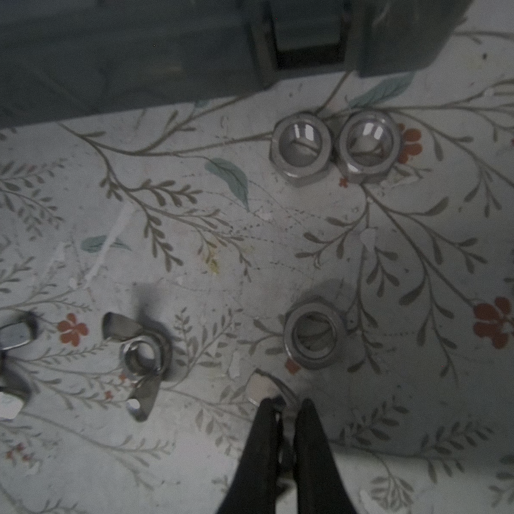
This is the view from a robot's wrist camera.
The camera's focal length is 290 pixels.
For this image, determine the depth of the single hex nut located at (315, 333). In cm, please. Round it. I'd estimate 12 cm.
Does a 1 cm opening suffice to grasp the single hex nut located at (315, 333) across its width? No.
